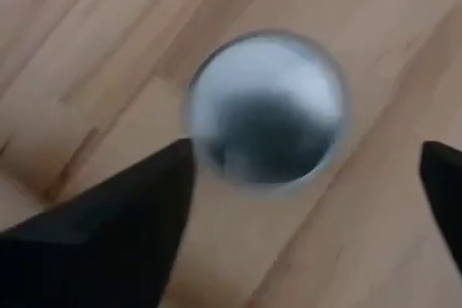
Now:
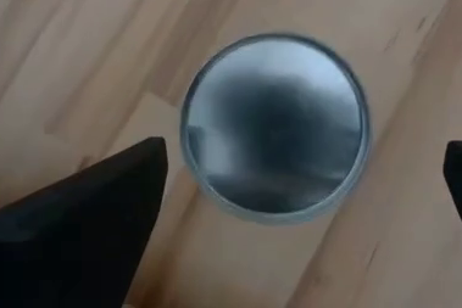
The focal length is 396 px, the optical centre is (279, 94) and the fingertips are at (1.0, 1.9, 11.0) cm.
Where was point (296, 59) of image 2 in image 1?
[293, 59]
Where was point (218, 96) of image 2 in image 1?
[220, 84]
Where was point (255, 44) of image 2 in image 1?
[260, 40]
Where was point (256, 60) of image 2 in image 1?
[258, 56]
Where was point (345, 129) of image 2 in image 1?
[326, 124]
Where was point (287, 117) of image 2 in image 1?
[277, 108]
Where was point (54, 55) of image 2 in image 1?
[77, 33]
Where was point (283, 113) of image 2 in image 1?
[274, 105]
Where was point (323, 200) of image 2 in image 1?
[301, 177]
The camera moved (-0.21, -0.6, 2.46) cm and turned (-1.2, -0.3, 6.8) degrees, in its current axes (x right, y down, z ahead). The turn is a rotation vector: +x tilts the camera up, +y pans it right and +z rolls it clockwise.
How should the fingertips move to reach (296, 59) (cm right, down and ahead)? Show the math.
Same point in image 1: (293, 59)
Lens distortion: small, but there's too little parallax to triangulate reliably
Depth ≈ 14.0 cm
Right of the camera = (x - centre x) · depth / focal length = (296 - 279) · 14.0 / 396 = 0.6 cm
Down from the camera = (y - centre y) · depth / focal length = (59 - 94) · 14.0 / 396 = -1.2 cm
Offset = (right, down, depth) - fingertips = (0.6, -1.2, 14.0) - (1.0, 1.9, 11.0) = (-0.4, -3.1, 3.0) cm
Between the fingers? no
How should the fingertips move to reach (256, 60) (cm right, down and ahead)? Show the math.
Same point in image 1: (258, 56)
Lens distortion: small
Corrected for the turn = (258, 56) rotated by (1.2, 0.3, -6.8) degrees = (255, 50)
Parallax in y = 50 - 60 = -10 px
Pixels from centre = 50 - 94 = -44 px
Depth = (focal length · move down - pixels from centre · move ahead) / parallax = (396 · (-0.6) - (-44) · 2.46) / (-10) = (-237.6 - (-108.24)) / (-10) = -129.36 / (-10) = 12.9 cm
Right of the camera = (x - centre x) · depth / focal length = (256 - 279) · 12.9 / 396 = -0.7 cm
Down from the camera = (y - centre y) · depth / focal length = (60 - 94) · 12.9 / 396 = -1.1 cm
Offset = (right, down, depth) - fingertips = (-0.7, -1.1, 12.9) - (1.0, 1.9, 11.0) = (-1.7, -3.0, 1.9) cm
Between the fingers? no
